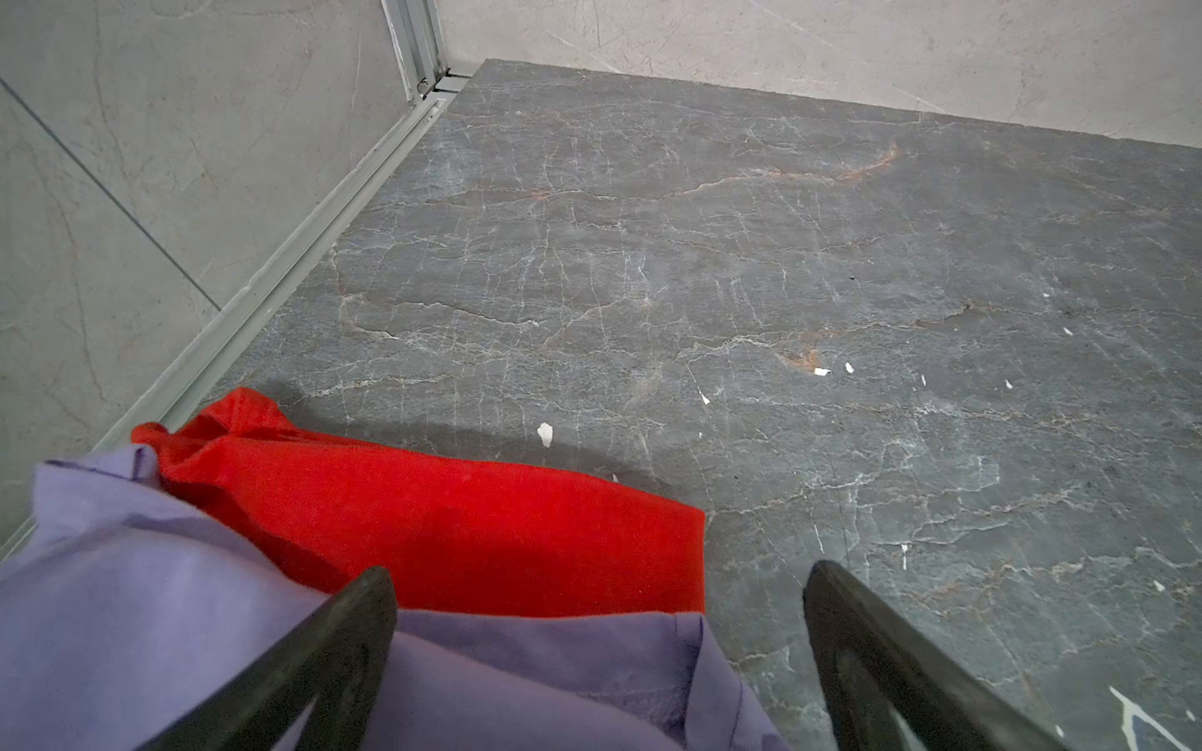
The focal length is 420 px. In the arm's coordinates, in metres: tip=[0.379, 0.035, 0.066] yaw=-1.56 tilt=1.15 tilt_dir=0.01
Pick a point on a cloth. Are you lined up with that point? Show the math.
Cloth: at (490, 538)
Where the gripper would land if lowered vertically: (596, 626)
Offset right in the picture ≈ -0.034 m
Offset up in the picture ≈ 0.022 m
Picture right, in the arm's axes = (cos(yaw), sin(yaw)) = (cos(-1.56), sin(-1.56)) = (0.011, -1.000)
Picture up, in the arm's axes = (-sin(yaw), cos(yaw)) = (1.000, 0.011)
Move = offset right × picture right + offset up × picture up = -0.034 × (0.011, -1.000) + 0.022 × (1.000, 0.011) = (0.022, 0.034) m
New position = tip + move = (0.379, 0.035) + (0.022, 0.034) = (0.401, 0.069) m
Length of the move = √(0.022² + 0.034²) = 0.040 m
Lined up (within 0.02 m)? 0.040 ≥ 0.02, so no
